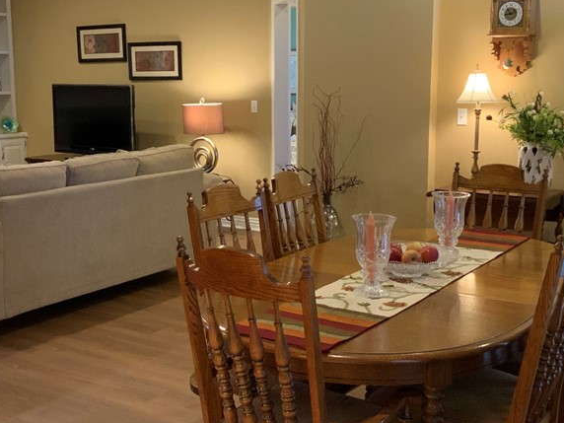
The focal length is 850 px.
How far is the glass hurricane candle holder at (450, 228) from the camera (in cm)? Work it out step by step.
Opposite edges: (446, 190), (446, 266)
Physical span ≈ 27.8 cm
Apparent span = 266 − 190 = 76 px
Distance = focal length × physical span ÷ apparent span = 850 × 27.8 ÷ 76 = 310.9 cm
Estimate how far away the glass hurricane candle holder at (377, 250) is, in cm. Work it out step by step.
Opposite edges: (374, 213), (374, 298)
Physical span ≈ 27.1 cm
Apparent span = 298 − 213 = 85 px
Distance = focal length × physical span ÷ apparent span = 850 × 27.1 ÷ 85 = 271.0 cm
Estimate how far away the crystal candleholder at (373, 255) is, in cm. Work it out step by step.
Opposite edges: (372, 213), (379, 297)
Physical span ≈ 27.0 cm
Apparent span = √((379 − 372)² + (297 − 213)²) = 84 px
Distance = focal length × physical span ÷ apparent span = 850 × 27.0 ÷ 84 = 273.2 cm
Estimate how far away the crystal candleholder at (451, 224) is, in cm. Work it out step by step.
Opposite edges: (442, 190), (447, 266)
Physical span ≈ 27.9 cm
Apparent span = √((447 − 442)² + (266 − 190)²) = 76 px
Distance = focal length × physical span ÷ apparent span = 850 × 27.9 ÷ 76 = 312.0 cm
